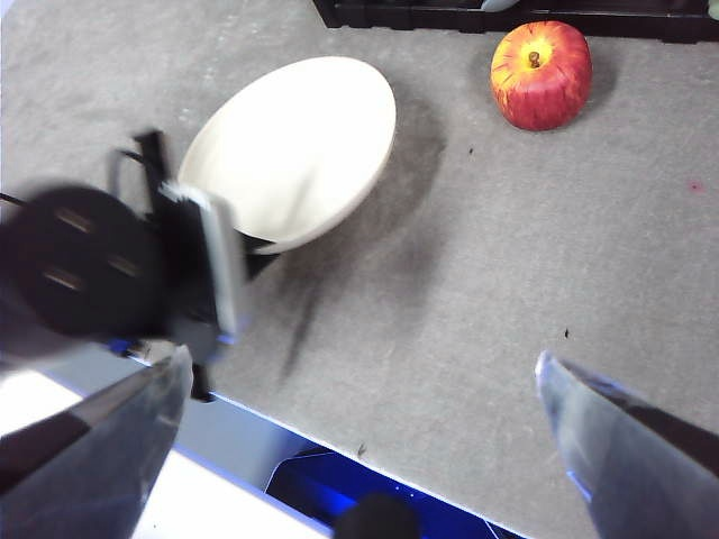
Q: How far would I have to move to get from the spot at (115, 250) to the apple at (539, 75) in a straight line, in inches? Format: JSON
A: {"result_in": 11.2}
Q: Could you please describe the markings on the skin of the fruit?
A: Red with yellow streaks
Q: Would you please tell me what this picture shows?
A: A gripper's view of a grey surface with a cream plate held by a dark robotic device, a red and yellow apple, and the edge of a black tray-like object at the top.
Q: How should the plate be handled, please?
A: Grip it gently by the rim
